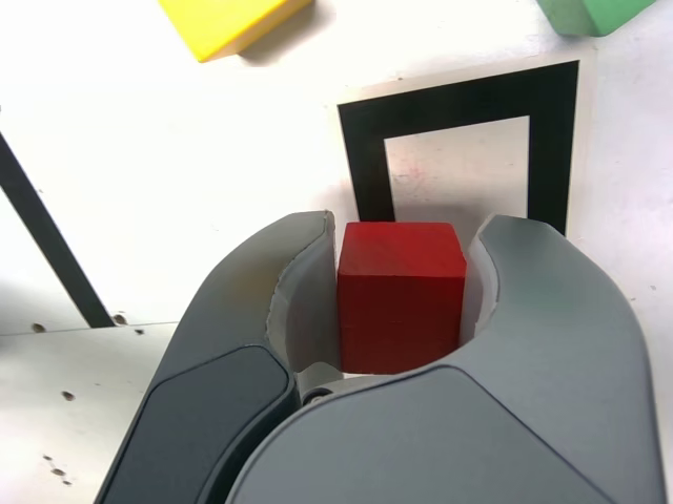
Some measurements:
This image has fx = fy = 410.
(1) I want to know how far pixel (49, 400) is from the camera. Tell me briefly.
Solution: The distance from the camera to pixel (49, 400) is 31.5 cm.
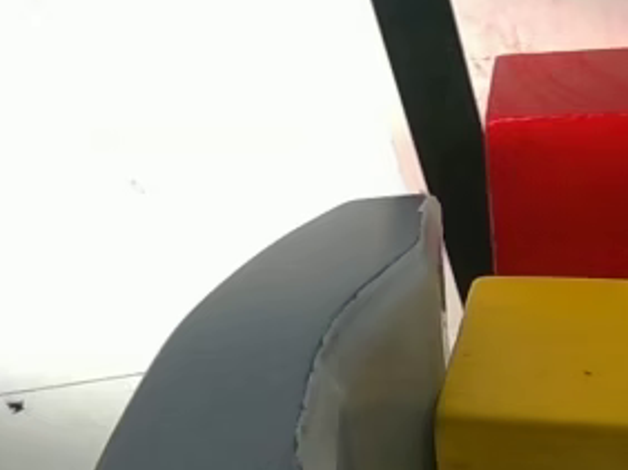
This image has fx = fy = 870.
(2) I want to know how far pixel (67, 56) is from the camera. Tell me briefly.
Solution: The distance from the camera to pixel (67, 56) is 23.0 cm.
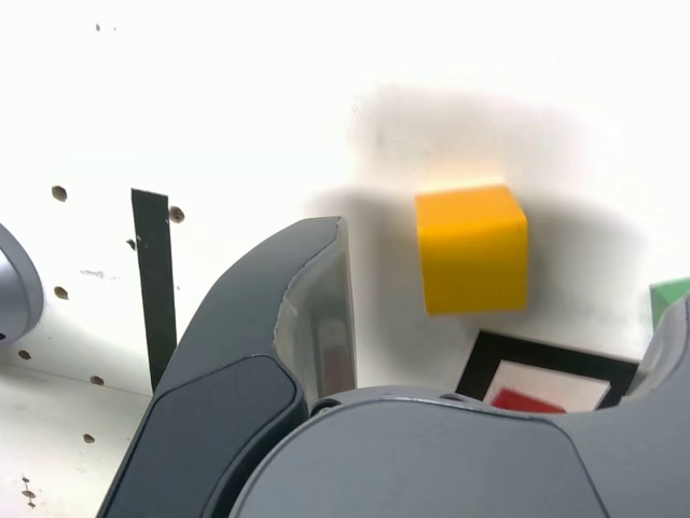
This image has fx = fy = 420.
(3) I want to know how far the yellow cube near (473, 248) is from the camera. Tell me briefly.
Solution: The distance from the camera to the yellow cube near (473, 248) is 16.2 cm.
